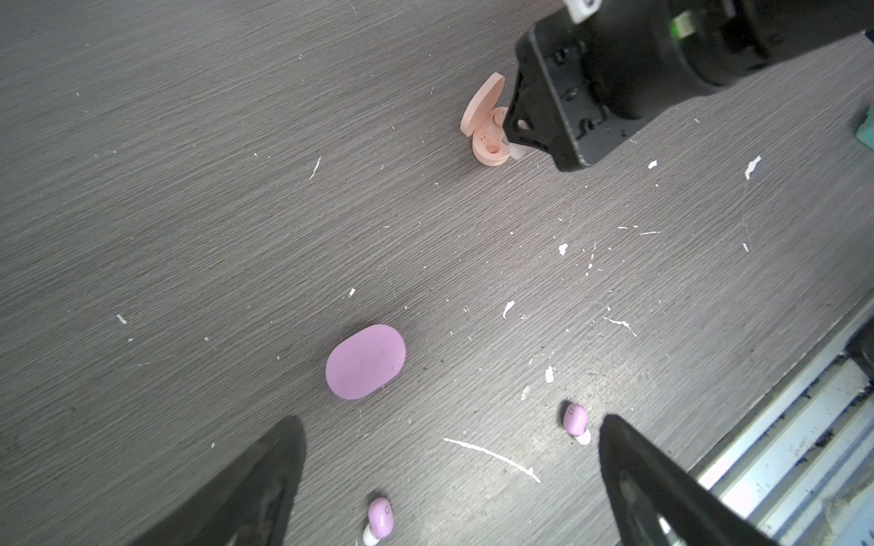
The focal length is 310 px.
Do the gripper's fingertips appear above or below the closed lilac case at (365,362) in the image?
below
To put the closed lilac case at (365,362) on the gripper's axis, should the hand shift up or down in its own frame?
down
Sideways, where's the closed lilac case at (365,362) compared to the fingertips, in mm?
58 millimetres to the left
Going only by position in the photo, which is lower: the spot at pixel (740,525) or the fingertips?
the spot at pixel (740,525)
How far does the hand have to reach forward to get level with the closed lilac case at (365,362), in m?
about 0.11 metres
